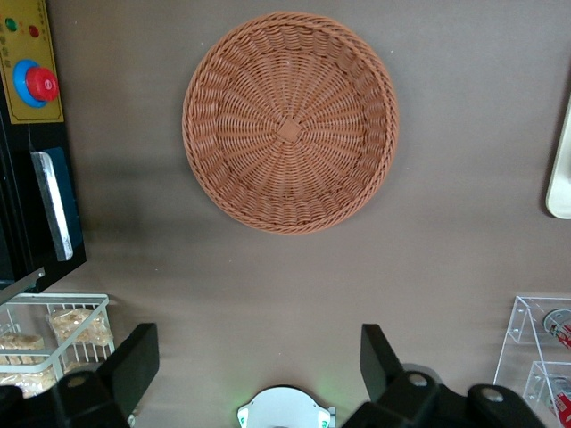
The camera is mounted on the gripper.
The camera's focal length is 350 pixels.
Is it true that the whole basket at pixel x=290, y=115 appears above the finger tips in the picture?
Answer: Yes.
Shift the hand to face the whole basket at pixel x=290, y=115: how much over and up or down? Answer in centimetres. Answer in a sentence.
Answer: The move is 1.8 centimetres right and 14.3 centimetres up.
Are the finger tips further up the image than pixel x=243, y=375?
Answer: Yes.
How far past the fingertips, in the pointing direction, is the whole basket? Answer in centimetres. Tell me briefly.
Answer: Roughly 36.4 centimetres.
